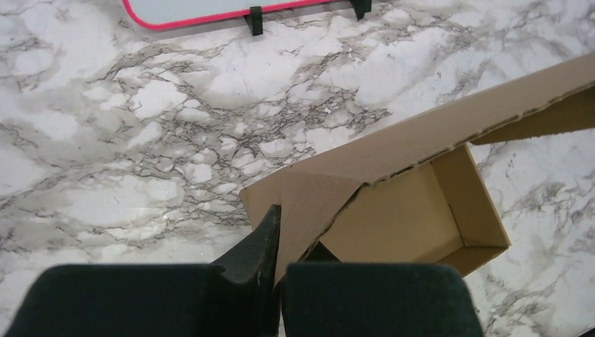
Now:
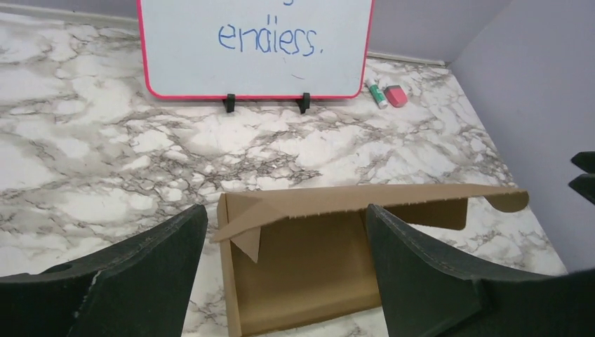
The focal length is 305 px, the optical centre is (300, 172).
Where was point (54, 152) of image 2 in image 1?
[33, 136]
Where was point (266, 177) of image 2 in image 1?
[318, 129]
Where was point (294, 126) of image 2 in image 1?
[349, 42]
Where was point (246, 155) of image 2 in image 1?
[288, 100]
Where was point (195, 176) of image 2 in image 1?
[224, 142]
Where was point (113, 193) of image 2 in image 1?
[124, 183]
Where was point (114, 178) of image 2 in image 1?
[120, 162]
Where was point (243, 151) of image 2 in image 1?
[283, 94]
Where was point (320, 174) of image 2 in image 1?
[389, 113]
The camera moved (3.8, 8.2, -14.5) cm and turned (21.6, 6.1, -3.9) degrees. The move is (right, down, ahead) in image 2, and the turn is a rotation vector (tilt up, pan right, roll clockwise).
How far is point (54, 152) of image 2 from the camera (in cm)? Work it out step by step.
Match in image 1: (33, 136)
Lens distortion: small
Without the rotation = (33, 136) rotated by (-21.6, -6.1, 3.9) degrees = (-36, 233)
Disparity in x = -36 - 54 = -90 px
Pixels from centre = -36 - 300 = -336 px
Depth = (focal length * move right - pixels from centre * move ahead) / disparity = (305 * 3.8 - (-336) * (-14.5)) / (-90) = (1159 - 4872) / (-90) = -3713 / (-90) = 41.3 cm
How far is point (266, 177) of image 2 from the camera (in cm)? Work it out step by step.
Match in image 1: (318, 129)
Lens distortion: small
Without the rotation = (318, 129) rotated by (-21.6, -6.1, 3.9) degrees = (284, 246)
Disparity in y = 246 - 177 = 69 px
Pixels from centre = 246 - 172 = 74 px
Depth = (focal length * move down - pixels from centre * move ahead) / disparity = (305 * 8.2 - 74 * (-14.5)) / 69 = (2501 - (-1073)) / 69 = 3574 / 69 = 51.8 cm
